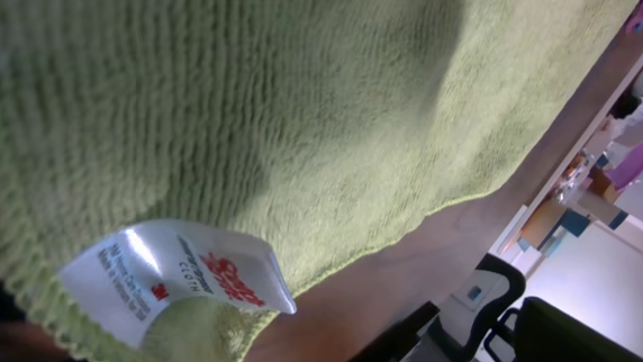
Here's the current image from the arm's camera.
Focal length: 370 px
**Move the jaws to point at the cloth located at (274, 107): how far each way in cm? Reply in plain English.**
Jog 1.5 centimeters left and 5.4 centimeters up.

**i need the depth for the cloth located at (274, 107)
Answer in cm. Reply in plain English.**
That's 7.4 centimeters.

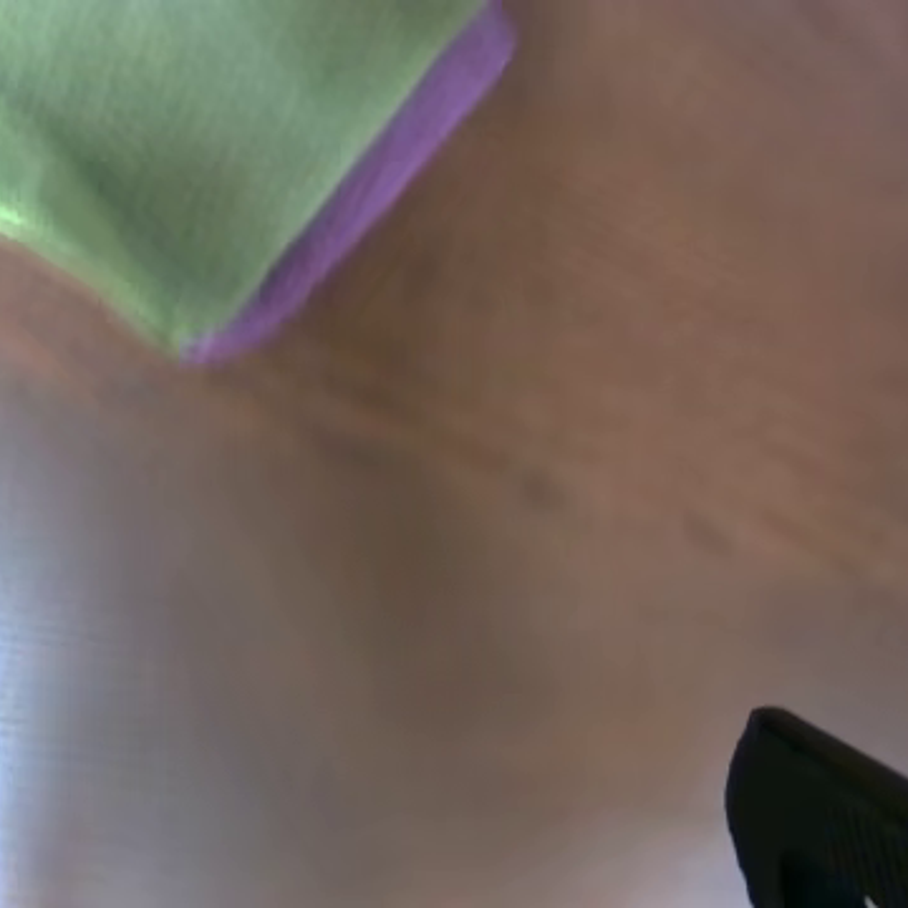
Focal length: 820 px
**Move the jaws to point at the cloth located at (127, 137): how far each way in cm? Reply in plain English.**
Jog 5.4 centimeters left and 5.4 centimeters up.

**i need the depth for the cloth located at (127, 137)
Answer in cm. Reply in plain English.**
That's 20.1 centimeters.

